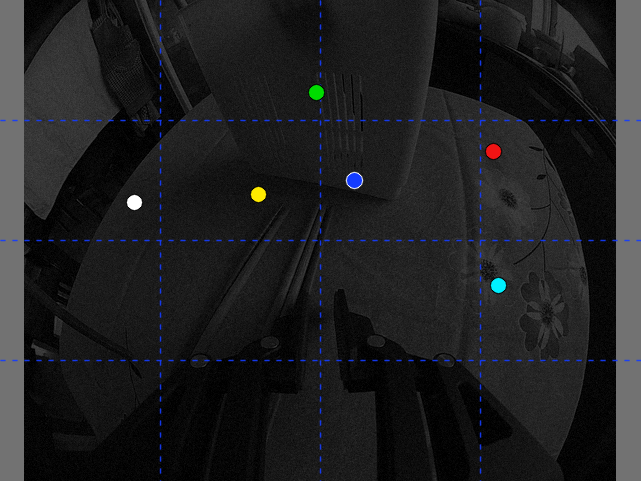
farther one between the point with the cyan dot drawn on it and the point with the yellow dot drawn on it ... point with the yellow dot drawn on it
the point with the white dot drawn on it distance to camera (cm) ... 22
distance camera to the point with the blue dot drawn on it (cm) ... 16
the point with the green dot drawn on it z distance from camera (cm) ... 10
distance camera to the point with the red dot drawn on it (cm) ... 18
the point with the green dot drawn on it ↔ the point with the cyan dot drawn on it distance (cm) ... 17
